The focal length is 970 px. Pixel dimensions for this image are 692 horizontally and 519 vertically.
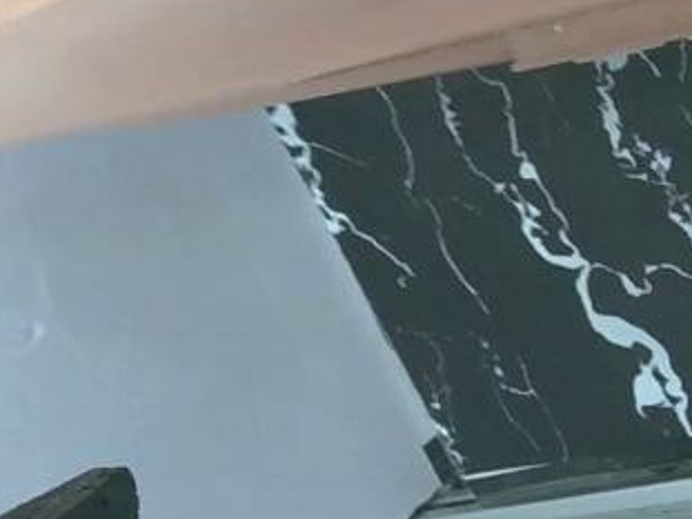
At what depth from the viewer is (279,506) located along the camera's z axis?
436 mm

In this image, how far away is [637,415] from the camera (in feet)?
1.225

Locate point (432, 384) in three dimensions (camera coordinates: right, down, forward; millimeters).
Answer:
(41, 58, 440)

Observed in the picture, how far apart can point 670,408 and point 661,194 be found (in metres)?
0.087

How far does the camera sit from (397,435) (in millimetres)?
487

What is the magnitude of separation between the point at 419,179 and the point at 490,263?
4.5cm

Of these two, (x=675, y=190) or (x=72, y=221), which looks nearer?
(x=675, y=190)

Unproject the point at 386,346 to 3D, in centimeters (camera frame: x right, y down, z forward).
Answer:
(2.0, 4.2, 45.7)

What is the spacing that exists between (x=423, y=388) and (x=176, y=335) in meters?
0.114

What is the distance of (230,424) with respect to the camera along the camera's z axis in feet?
1.412

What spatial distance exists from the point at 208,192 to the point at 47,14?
286 millimetres

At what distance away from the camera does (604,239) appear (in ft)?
1.161

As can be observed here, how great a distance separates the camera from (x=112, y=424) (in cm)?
39.6

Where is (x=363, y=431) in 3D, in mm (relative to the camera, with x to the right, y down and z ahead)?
(10, 86, 477)

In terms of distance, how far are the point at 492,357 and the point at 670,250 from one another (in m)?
0.100

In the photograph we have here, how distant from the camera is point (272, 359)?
452mm

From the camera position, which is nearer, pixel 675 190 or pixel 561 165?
pixel 675 190

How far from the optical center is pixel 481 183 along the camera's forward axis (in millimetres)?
381

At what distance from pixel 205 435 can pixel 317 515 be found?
7.0 centimetres

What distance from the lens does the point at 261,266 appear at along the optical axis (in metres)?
0.459

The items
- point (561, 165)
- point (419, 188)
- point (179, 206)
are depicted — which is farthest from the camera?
point (179, 206)

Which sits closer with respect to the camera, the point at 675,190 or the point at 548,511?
the point at 675,190

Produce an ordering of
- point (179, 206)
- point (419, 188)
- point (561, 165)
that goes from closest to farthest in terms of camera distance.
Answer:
point (561, 165)
point (419, 188)
point (179, 206)
